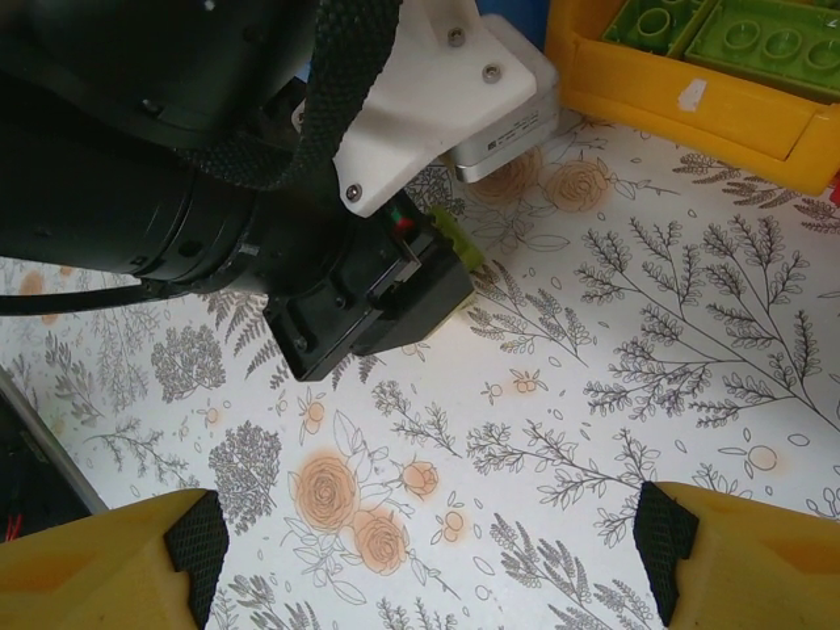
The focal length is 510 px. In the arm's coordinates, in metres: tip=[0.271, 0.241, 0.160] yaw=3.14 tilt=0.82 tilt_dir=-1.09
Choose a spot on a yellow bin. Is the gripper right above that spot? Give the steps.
Yellow bin: at (777, 134)
Going straight down, the gripper lands at: (578, 475)
Offset right in the picture ≈ 0.087 m
Offset up in the picture ≈ 0.115 m
Picture right, in the arm's axes = (cos(yaw), sin(yaw)) = (cos(3.14), sin(3.14)) = (-1.000, 0.002)
Picture up, in the arm's axes = (-sin(yaw), cos(yaw)) = (-0.002, -1.000)
Move = offset right × picture right + offset up × picture up = 0.087 × (-1.000, 0.002) + 0.115 × (-0.002, -1.000) = (-0.087, -0.115) m
Goal = tip + move = (0.271, 0.241) + (-0.087, -0.115) = (0.184, 0.126) m
Distance to move = √((-0.087)² + (-0.115)²) = 0.144 m
Lined up (within 0.02 m)? 0.144 ≥ 0.02, so no
